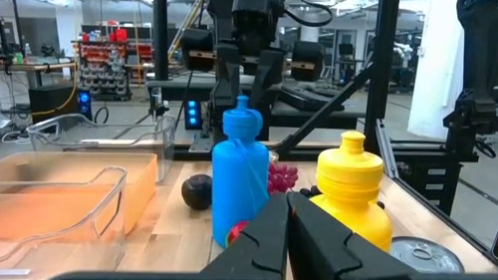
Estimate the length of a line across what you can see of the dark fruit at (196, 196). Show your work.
Physical size ≈ 5.7 cm
Edge pixels: (196, 174), (196, 209)
Size in the image = 209 - 174 = 35 px
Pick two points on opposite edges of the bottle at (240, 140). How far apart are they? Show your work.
Physical size ≈ 15.4 cm
Edge pixels: (239, 221), (241, 96)
Size in the image = √((241 - 239)² + (221 - 96)²) = 125 px
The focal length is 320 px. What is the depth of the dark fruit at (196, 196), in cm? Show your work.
Depth = focal length · physical size / size in the image = 320 · 5.7 / 35 = 52.1 cm
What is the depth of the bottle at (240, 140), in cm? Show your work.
Depth = focal length · physical size / size in the image = 320 · 15.4 / 125 = 39.4 cm
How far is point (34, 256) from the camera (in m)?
0.401
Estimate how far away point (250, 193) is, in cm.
39.4
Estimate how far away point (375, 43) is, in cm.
72.4
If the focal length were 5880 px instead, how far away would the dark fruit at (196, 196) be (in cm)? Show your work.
Depth = focal length · physical size / size in the image = 5880 · 5.7 / 35 = 957.6 cm
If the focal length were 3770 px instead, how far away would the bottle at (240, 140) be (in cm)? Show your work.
Depth = focal length · physical size / size in the image = 3770 · 15.4 / 125 = 464.5 cm
